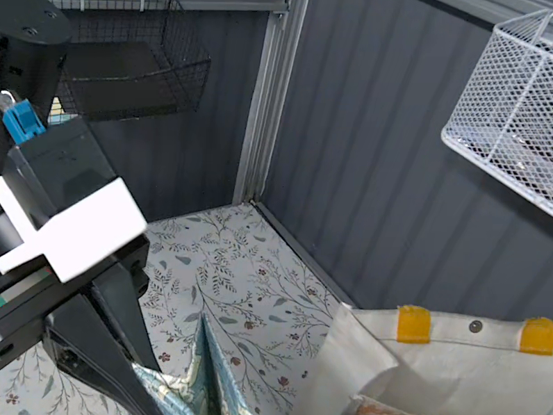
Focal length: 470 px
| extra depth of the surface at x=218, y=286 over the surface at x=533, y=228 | 18.0 cm. |
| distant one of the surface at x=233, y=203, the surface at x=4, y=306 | The surface at x=233, y=203. |
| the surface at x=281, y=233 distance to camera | 95.0 cm. |
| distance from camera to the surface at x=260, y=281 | 82.6 cm. |
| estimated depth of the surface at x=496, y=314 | 65.8 cm. |
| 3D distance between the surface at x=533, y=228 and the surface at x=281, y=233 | 44.9 cm. |
